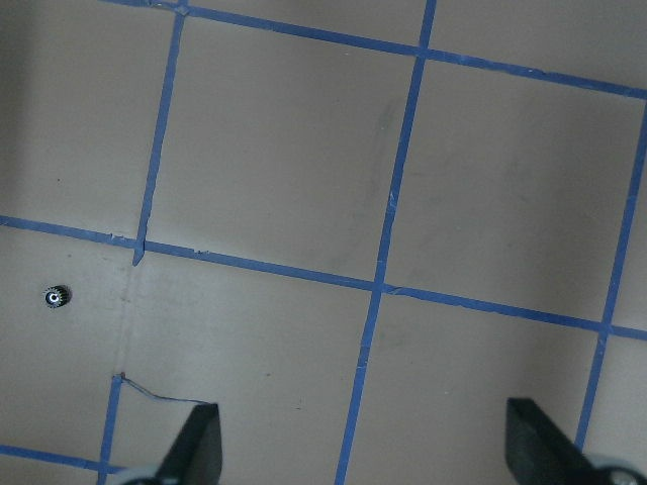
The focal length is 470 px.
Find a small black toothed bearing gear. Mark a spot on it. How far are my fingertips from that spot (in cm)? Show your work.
Where the fingertips would meet: at (360, 411), depth ≈ 16.0 cm
Small black toothed bearing gear: at (57, 295), depth ≈ 47.8 cm
Forward = object depth - fingertip depth = 47.8 - 16.0 = 31.8 cm
Right of the fingertips ≈ -28.5 cm
Down from the fingertips ≈ -0.4 cm
Total distance = sqrt(forward^2 + right^2 + down^2) = sqrt(31.8^2 + (-28.5)^2 + (-0.4)^2) = 42.7 cm
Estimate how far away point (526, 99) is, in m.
0.473
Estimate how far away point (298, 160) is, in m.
0.477
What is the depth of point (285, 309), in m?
0.485
